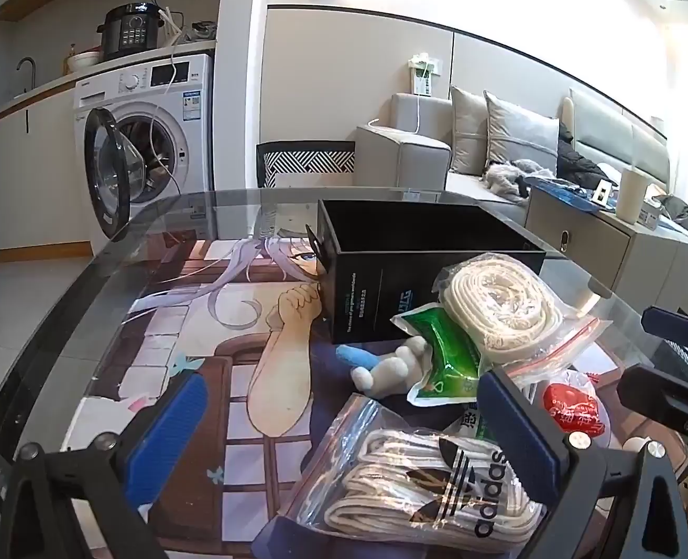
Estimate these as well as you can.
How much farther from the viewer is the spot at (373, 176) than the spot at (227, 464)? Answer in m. 1.157
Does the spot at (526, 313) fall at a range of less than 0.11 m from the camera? no
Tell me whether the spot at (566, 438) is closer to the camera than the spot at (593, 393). yes
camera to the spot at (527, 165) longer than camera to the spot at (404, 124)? no
